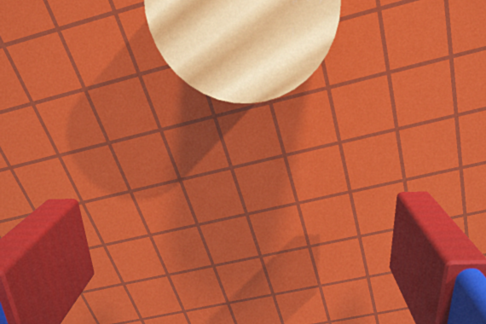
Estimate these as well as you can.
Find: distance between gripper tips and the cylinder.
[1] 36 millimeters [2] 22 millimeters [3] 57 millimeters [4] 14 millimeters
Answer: [3]
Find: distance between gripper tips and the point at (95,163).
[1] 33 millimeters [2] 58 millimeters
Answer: [2]
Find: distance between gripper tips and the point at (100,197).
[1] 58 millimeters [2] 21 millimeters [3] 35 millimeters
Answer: [1]
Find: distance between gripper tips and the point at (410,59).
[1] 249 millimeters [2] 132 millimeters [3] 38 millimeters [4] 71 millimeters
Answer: [4]
